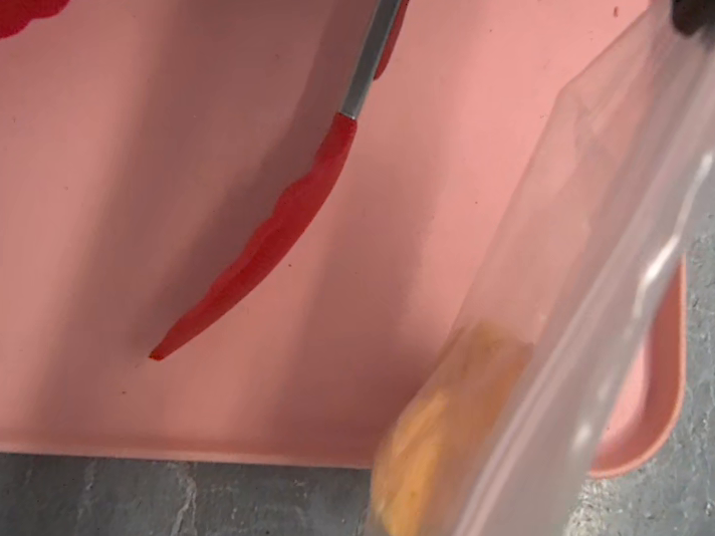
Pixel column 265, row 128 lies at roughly 24.1 centimetres from the camera.
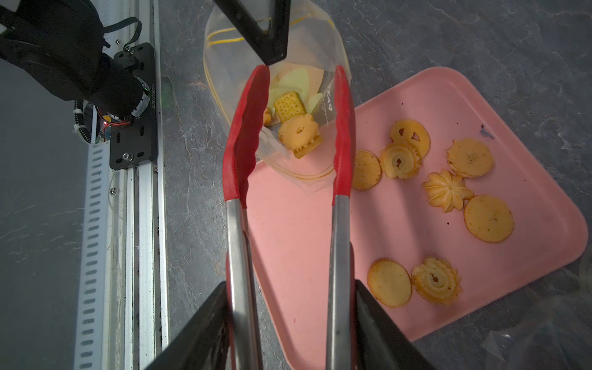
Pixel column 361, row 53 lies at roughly 28.1 centimetres from the camera.
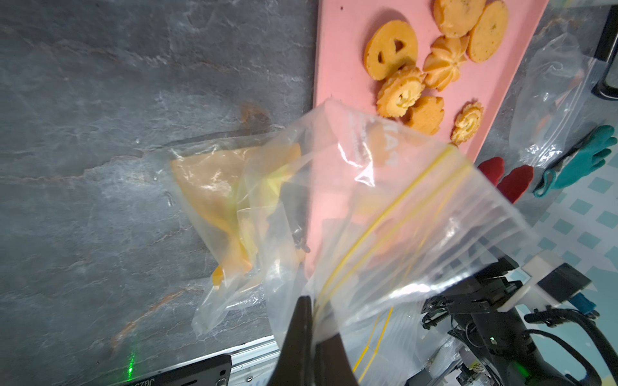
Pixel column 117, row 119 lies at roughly 11.4 centimetres from the camera.
